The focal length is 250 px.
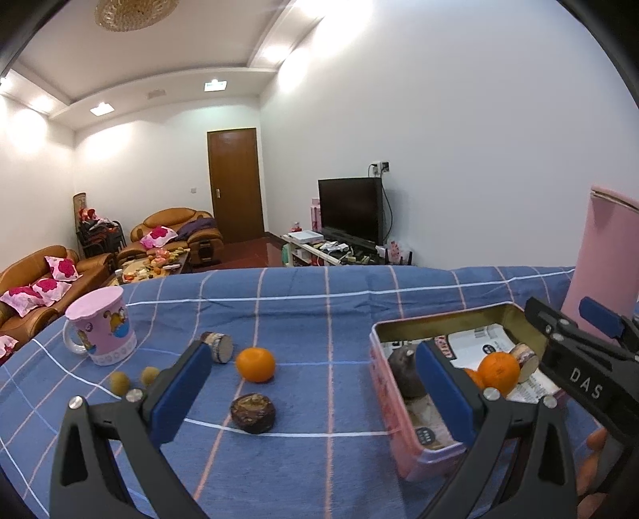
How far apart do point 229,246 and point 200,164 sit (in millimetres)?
1565

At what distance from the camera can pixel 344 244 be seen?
1.83 meters

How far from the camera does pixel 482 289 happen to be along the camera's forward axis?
279mm

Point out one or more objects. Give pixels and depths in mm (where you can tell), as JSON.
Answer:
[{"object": "dark round fruit", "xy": [404, 371], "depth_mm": 179}, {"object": "pink mug", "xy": [101, 333]}, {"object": "pink tin tray", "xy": [388, 382], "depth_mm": 167}, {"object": "dark brown fruit", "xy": [253, 412], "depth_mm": 169}]

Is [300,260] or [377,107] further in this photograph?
[300,260]

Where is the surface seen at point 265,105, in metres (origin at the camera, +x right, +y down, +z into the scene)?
(-0.806, -2.886, 3.465)

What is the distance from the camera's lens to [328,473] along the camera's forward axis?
0.13 metres

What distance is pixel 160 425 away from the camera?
55 millimetres

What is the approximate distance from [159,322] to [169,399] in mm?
317

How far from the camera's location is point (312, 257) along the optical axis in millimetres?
2036

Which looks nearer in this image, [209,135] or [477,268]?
[477,268]

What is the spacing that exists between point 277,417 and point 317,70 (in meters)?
2.81

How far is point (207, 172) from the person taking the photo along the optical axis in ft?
12.19

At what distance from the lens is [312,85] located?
80.95 inches

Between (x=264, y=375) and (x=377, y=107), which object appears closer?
(x=264, y=375)

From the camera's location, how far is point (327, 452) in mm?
148

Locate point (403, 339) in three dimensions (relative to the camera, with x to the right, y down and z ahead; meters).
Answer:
(0.101, 0.074, 0.250)

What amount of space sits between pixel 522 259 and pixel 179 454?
1274 millimetres
